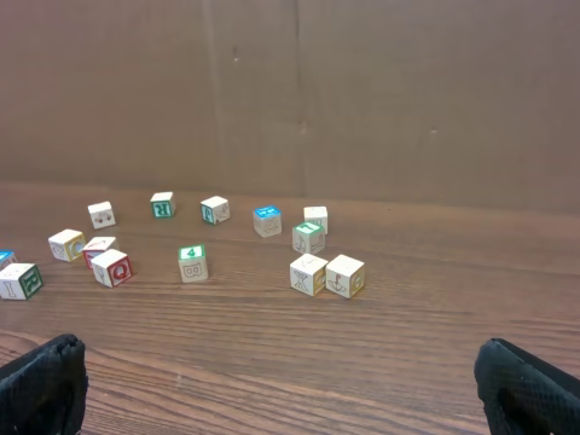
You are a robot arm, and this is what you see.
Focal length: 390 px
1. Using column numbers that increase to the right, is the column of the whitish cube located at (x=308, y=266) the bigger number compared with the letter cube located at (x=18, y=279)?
yes
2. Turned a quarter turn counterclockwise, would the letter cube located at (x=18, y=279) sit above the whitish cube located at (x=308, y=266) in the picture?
no
